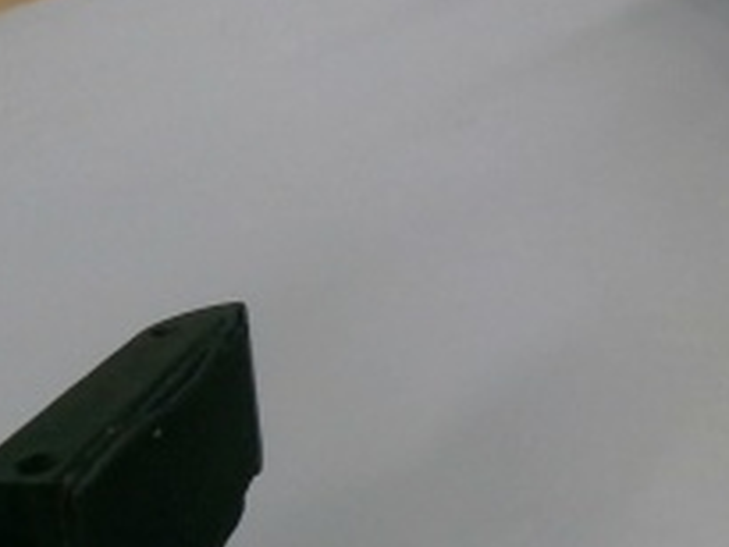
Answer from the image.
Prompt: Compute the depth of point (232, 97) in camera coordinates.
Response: 0.317 meters.

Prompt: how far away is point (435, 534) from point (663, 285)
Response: 0.109 meters.

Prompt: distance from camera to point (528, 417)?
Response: 0.215 meters.

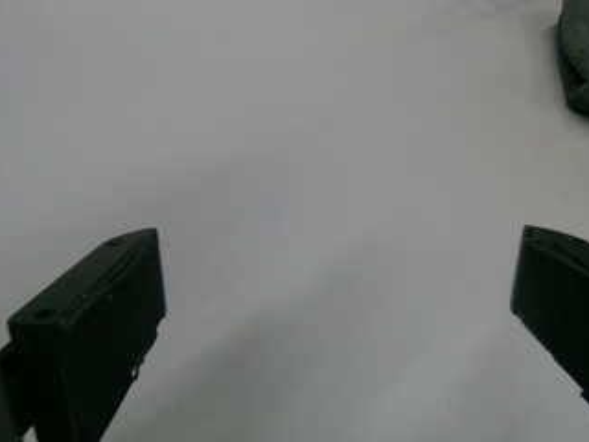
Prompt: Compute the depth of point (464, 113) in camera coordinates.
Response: 0.237 meters.

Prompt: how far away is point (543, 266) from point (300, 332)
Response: 0.086 meters.

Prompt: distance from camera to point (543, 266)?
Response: 0.081 meters.

